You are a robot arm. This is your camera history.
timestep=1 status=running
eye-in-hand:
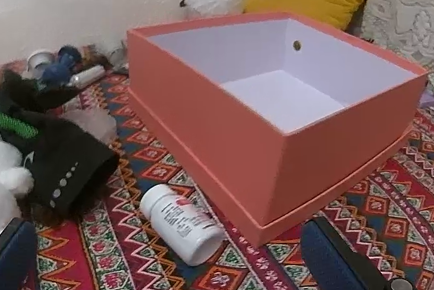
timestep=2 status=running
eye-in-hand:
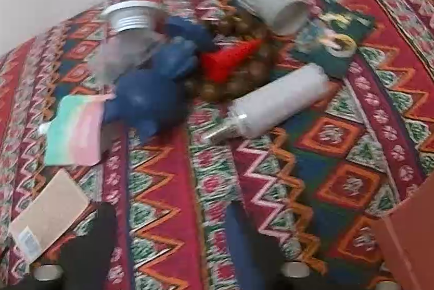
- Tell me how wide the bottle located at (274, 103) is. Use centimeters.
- 3.0cm
